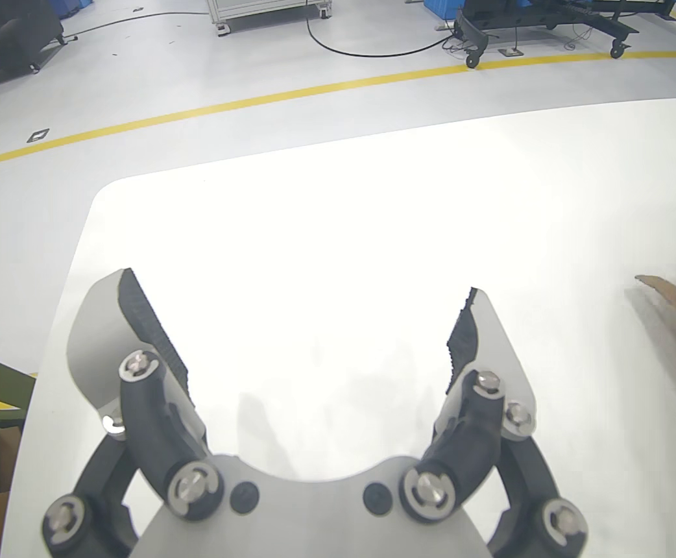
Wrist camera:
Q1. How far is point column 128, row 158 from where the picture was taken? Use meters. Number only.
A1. 1.45

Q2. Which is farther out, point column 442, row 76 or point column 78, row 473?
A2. point column 442, row 76

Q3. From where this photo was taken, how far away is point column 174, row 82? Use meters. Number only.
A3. 1.93

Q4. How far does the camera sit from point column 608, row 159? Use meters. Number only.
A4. 0.33

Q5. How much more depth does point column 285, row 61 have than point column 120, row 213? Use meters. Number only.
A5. 1.69

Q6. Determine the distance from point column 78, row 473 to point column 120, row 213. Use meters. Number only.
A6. 0.23

